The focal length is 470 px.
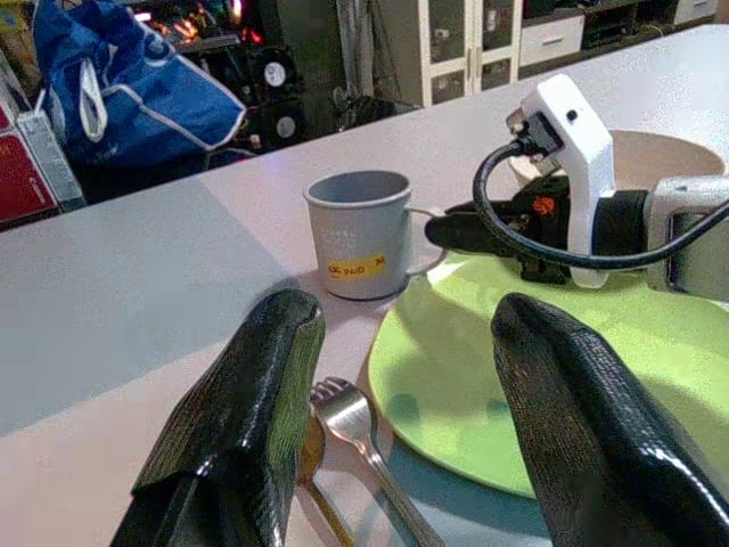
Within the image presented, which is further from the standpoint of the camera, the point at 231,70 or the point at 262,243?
the point at 231,70

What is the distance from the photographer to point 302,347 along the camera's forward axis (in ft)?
0.272

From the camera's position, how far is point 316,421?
0.806 feet

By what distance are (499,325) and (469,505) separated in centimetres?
14.6

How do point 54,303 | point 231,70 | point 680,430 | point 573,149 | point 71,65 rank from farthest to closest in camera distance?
1. point 231,70
2. point 71,65
3. point 54,303
4. point 573,149
5. point 680,430

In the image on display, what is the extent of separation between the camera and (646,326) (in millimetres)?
287

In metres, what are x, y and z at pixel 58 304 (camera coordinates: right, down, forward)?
(-0.274, 0.026, 0.407)

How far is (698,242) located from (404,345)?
164 millimetres

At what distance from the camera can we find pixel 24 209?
0.603 metres

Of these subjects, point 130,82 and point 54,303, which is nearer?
point 54,303

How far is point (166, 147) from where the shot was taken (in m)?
0.719

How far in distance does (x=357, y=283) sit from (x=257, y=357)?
272 mm

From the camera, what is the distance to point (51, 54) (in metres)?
0.637

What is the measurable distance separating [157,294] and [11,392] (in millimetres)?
122

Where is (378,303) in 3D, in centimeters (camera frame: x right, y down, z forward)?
(0.6, 2.2, 34.8)

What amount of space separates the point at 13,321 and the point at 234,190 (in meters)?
0.271

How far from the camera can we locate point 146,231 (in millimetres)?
509

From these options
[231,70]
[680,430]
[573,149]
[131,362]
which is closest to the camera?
[680,430]

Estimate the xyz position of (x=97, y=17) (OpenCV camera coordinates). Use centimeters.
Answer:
(-38.6, -36.4, 65.3)

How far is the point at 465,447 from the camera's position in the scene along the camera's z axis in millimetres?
227

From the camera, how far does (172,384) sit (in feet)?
0.995

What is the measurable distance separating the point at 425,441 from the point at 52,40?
737 millimetres

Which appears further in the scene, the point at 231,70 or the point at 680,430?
the point at 231,70
